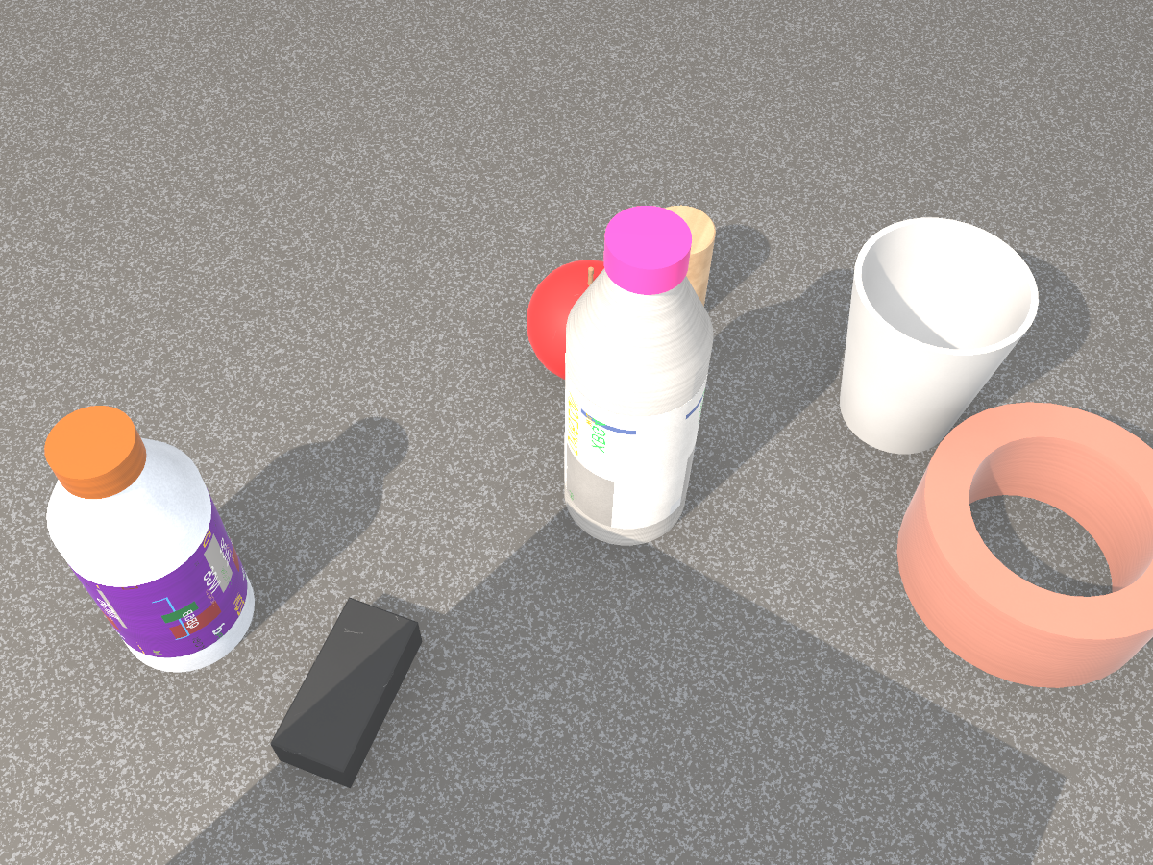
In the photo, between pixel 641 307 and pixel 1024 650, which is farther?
pixel 1024 650

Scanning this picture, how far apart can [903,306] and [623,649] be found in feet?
0.69

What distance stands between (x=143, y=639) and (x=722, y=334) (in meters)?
0.31

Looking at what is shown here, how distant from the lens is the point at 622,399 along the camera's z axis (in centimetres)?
44.1

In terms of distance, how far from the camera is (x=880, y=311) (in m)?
0.56

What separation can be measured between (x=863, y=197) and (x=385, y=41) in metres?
0.30

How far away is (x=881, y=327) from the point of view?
489mm

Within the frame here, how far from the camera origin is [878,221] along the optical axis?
2.123ft

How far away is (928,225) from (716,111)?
0.21 metres

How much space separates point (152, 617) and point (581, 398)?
184 mm

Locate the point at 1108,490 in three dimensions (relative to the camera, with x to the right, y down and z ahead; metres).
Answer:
(0.231, 0.025, 0.515)

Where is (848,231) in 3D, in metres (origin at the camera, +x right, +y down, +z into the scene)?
(0.147, -0.109, 0.643)

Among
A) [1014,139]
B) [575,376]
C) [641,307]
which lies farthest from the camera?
[1014,139]

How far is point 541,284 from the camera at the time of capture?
1.836ft

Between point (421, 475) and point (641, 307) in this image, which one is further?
point (421, 475)

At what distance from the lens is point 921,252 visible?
0.53 meters

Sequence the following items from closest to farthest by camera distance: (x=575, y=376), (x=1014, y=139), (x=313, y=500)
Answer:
(x=575, y=376), (x=313, y=500), (x=1014, y=139)

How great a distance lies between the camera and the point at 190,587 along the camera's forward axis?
1.473ft

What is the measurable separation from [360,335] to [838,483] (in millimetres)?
245

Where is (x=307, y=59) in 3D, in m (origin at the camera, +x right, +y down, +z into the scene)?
(-0.162, -0.225, 0.717)

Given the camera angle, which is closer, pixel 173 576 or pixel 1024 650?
pixel 173 576

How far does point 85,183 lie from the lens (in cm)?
65.5

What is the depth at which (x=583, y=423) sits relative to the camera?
468 millimetres
